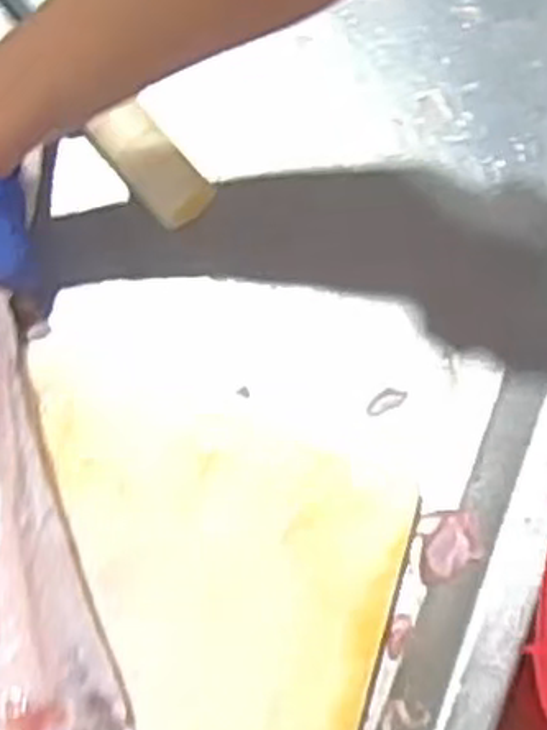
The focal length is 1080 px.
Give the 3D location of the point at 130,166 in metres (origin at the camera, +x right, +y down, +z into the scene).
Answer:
(-0.081, -0.112, 0.601)

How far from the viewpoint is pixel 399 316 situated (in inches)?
24.36

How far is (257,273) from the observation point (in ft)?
2.037

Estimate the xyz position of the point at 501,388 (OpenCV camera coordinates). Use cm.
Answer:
(12.4, 1.1, 60.2)

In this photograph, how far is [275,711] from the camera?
55.3cm

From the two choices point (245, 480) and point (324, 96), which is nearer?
point (245, 480)

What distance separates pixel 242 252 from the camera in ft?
2.034

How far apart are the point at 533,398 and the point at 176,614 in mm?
218

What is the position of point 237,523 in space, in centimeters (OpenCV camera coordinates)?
(-1.9, 7.8, 56.5)

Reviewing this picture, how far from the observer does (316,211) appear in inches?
24.61

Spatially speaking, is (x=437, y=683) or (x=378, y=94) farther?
(x=378, y=94)

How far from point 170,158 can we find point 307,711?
289mm

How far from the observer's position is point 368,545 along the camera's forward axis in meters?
0.560

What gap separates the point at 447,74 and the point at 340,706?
14.08 inches

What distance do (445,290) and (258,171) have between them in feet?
0.417

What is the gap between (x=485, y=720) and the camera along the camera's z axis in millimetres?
553

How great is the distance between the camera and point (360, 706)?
21.75 inches

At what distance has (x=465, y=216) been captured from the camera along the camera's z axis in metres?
0.628

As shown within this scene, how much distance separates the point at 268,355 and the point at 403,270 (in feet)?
0.301

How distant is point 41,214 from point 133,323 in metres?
0.083
